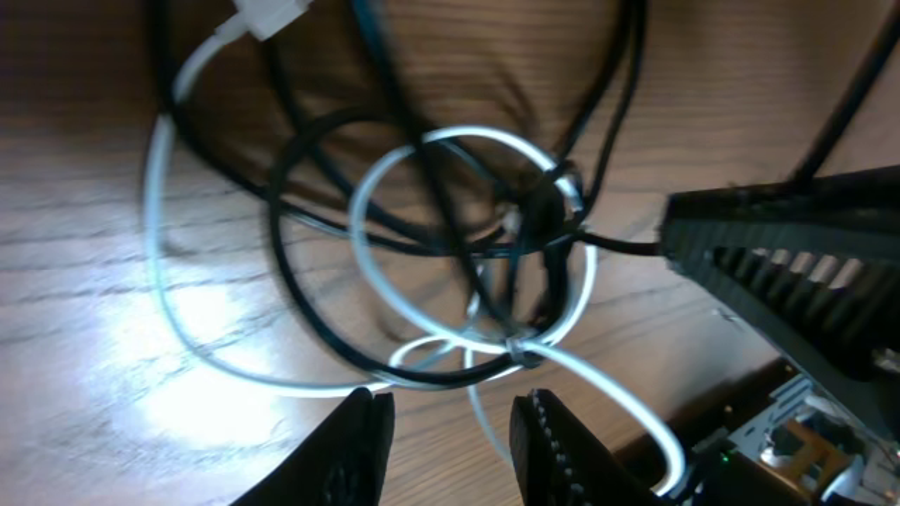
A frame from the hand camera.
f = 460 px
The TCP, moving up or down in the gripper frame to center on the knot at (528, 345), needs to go 5.2 centimeters down.
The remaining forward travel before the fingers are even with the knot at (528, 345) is 9.2 centimeters.
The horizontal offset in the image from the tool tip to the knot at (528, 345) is 3.3 centimeters right.
